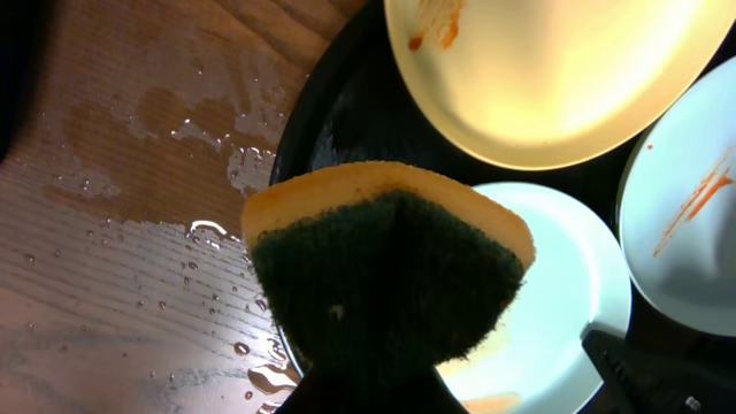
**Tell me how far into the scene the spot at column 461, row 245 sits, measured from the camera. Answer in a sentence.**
From the lens, the spot at column 461, row 245 is about 6.4 cm away.

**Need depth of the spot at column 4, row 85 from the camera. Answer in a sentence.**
The spot at column 4, row 85 is at a depth of 17.5 cm.

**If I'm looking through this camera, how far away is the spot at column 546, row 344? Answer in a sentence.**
The spot at column 546, row 344 has a depth from the camera of 25.7 cm.

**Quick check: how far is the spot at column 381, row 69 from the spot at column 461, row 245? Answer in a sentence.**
The vector from the spot at column 381, row 69 to the spot at column 461, row 245 has a length of 15.8 cm.

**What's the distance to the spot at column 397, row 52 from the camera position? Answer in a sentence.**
The camera sees the spot at column 397, row 52 at a depth of 17.9 cm.

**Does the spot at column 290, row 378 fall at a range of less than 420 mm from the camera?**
Yep.

